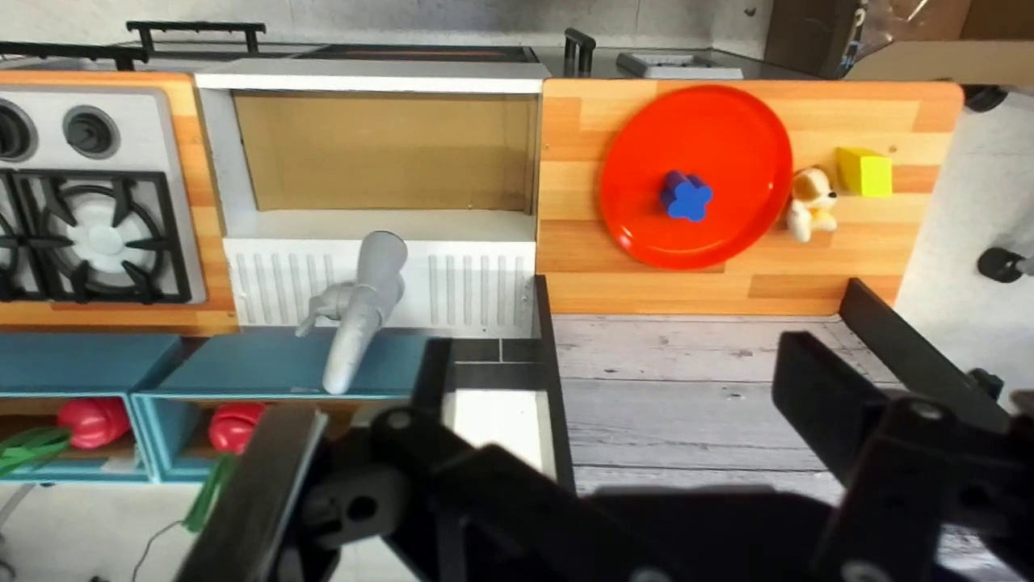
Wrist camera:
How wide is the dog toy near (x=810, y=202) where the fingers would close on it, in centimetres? 4.3 cm
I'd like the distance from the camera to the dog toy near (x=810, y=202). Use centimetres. 57.8 cm
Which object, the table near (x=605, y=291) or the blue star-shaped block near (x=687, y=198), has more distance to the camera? The table
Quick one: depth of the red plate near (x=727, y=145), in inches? 22.4 in
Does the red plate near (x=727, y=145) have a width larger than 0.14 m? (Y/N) Y
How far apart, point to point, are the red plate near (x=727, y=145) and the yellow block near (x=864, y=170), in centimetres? 13.2 cm
